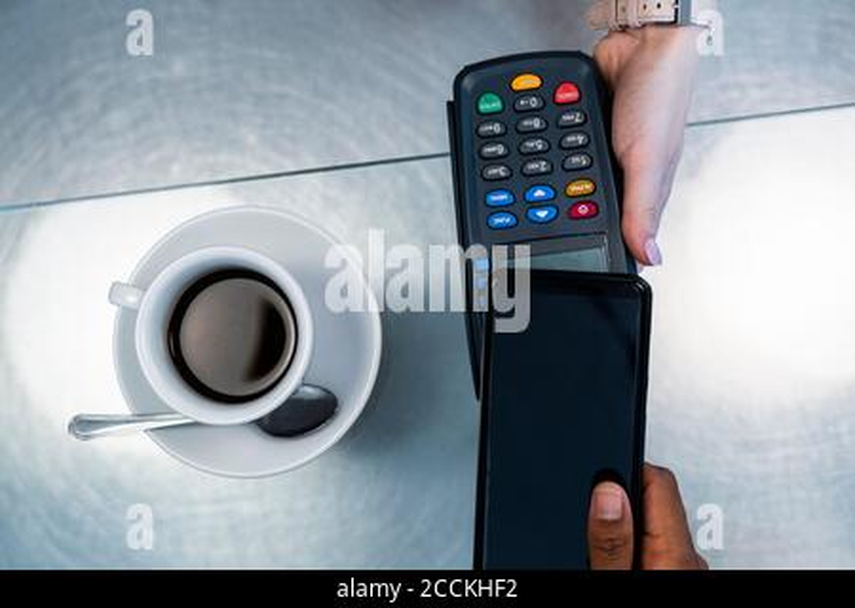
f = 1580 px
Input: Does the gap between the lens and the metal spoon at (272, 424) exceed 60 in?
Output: no
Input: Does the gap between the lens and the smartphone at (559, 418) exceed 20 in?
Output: yes
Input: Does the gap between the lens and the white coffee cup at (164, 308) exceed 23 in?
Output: yes
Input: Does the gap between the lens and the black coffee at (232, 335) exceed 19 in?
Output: yes
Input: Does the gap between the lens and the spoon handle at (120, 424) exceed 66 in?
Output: no
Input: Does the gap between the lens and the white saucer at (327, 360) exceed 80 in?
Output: no
